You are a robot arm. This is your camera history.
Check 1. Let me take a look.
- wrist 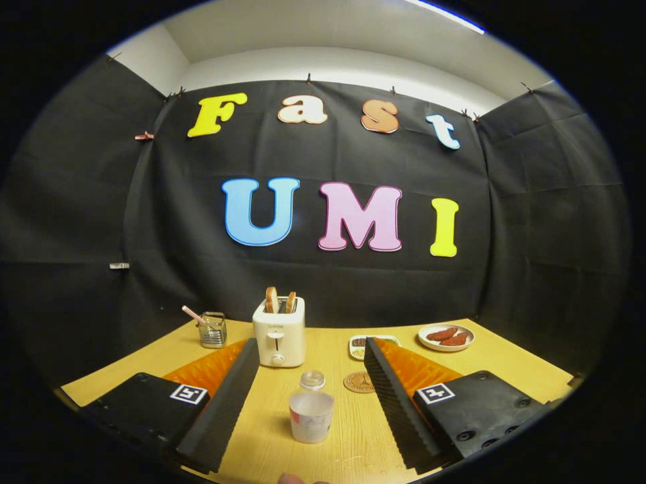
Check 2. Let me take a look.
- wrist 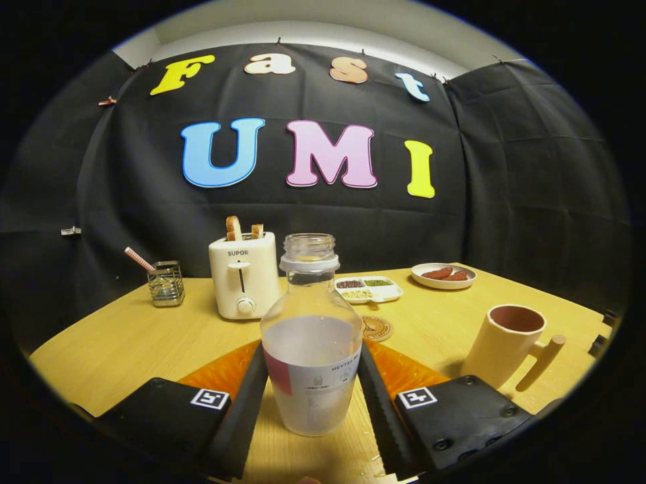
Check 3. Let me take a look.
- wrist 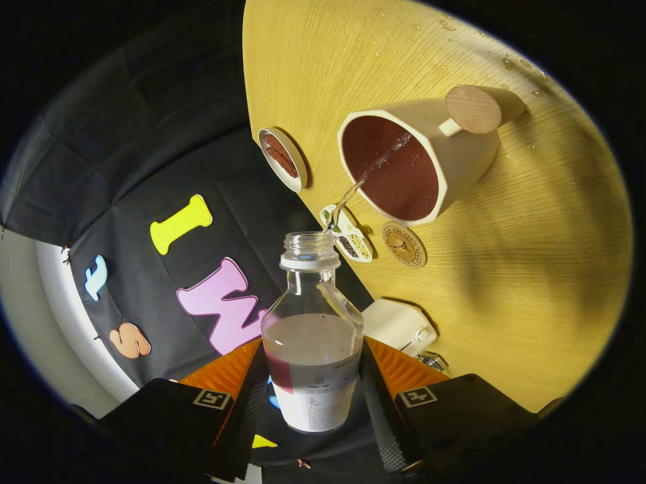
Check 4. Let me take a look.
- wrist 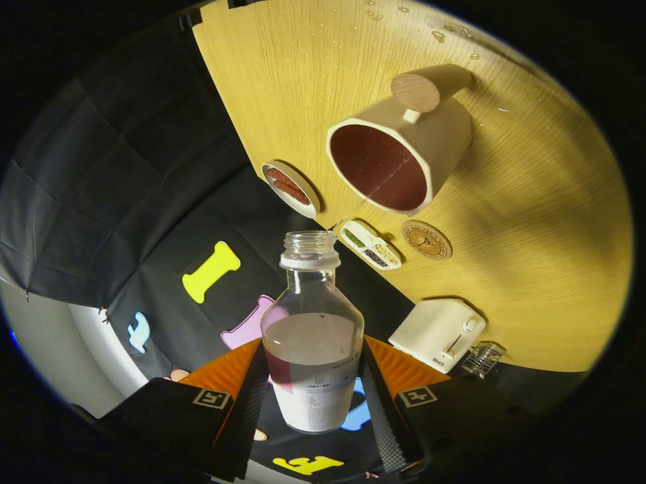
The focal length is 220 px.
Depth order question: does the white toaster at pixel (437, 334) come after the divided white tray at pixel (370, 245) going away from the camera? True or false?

false

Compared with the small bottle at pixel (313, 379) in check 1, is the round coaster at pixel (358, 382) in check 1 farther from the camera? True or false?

true

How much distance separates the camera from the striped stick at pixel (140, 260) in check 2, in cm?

~34 centimetres

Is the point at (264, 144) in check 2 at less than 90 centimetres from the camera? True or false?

true

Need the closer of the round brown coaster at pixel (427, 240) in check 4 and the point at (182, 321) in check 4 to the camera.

the round brown coaster at pixel (427, 240) in check 4

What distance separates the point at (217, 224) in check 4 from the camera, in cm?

~89 centimetres

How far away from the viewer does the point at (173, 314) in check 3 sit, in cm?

~67 centimetres

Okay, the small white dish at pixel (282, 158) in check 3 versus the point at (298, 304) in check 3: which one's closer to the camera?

the point at (298, 304) in check 3

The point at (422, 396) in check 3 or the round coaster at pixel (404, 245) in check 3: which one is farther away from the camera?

the round coaster at pixel (404, 245) in check 3

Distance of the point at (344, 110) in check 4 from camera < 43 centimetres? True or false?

true

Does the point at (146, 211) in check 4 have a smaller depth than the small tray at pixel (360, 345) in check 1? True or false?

false

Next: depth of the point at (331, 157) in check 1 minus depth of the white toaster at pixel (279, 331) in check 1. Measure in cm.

~42 centimetres

